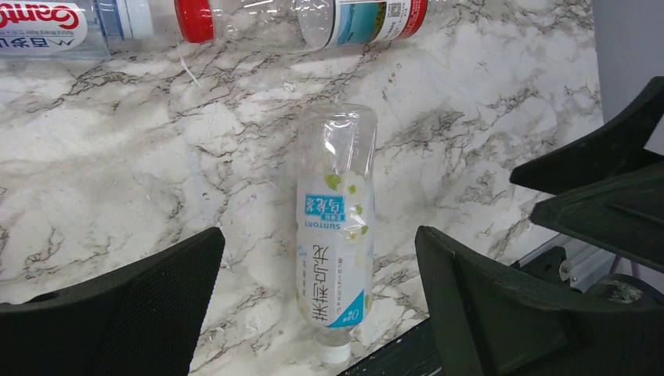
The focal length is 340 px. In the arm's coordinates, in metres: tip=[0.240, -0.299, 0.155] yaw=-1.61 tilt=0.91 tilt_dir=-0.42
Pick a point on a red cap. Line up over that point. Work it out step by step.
Red cap: pixel (187, 17)
Where the gripper would land: (247, 206)
Offset right in the image ≈ -0.046 m
Offset up in the image ≈ 0.127 m
Image right, in the arm's axes = (cos(yaw), sin(yaw)) = (cos(-1.61), sin(-1.61)) = (-0.039, -0.999)
Image up, in the arm's axes = (-sin(yaw), cos(yaw)) = (0.999, -0.039)
Move = offset right × image right + offset up × image up = -0.046 × (-0.039, -0.999) + 0.127 × (0.999, -0.039) = (0.129, 0.041) m
New position = tip + move = (0.240, -0.299) + (0.129, 0.041) = (0.369, -0.258) m
Distance to move = √(0.129² + 0.041²) = 0.135 m
Lined up before the move (within 0.02 m)? 0.135 ≥ 0.02, so no
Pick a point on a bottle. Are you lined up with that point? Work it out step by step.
Bottle: pixel (335, 211)
Where the gripper would land: (247, 206)
Offset right in the image ≈ 0.053 m
Offset up in the image ≈ -0.002 m
Image right, in the arm's axes = (cos(yaw), sin(yaw)) = (cos(-1.61), sin(-1.61)) = (-0.039, -0.999)
Image up, in the arm's axes = (-sin(yaw), cos(yaw)) = (0.999, -0.039)
Move = offset right × image right + offset up × image up = 0.053 × (-0.039, -0.999) + (-0.002) × (0.999, -0.039) = (-0.004, -0.053) m
New position = tip + move = (0.240, -0.299) + (-0.004, -0.053) = (0.236, -0.352) m
Distance to move = √((-0.004)² + (-0.053)²) = 0.053 m
Lined up (within 0.02 m)? 0.053 ≥ 0.02, so no
